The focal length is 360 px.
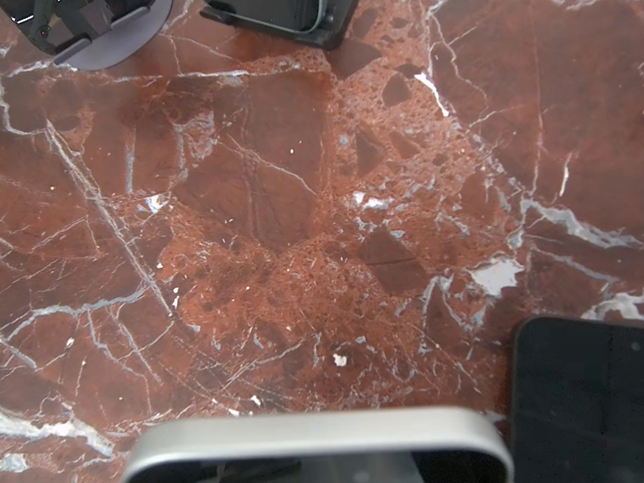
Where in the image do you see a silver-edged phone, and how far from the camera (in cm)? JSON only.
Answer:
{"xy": [317, 436], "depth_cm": 5.9}

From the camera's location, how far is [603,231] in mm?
162

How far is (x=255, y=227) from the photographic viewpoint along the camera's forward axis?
0.183 meters

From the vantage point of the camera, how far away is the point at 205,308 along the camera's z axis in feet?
0.574

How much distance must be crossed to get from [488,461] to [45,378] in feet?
0.678

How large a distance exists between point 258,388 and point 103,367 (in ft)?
0.264

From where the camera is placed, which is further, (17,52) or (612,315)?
(17,52)

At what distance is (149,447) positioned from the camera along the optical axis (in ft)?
0.195

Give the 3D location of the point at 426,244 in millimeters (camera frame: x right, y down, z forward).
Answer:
(48, 2, 169)

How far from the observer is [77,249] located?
0.193 meters

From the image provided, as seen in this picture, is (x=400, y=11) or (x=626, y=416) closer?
(x=626, y=416)

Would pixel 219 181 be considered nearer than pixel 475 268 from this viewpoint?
No

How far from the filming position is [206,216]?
18.8 cm

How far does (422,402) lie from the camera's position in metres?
0.152

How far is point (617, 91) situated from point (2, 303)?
0.327m

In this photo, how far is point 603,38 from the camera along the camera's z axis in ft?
0.603

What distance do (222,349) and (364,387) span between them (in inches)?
2.66

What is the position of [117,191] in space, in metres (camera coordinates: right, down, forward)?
(-0.113, -0.025, 0.198)
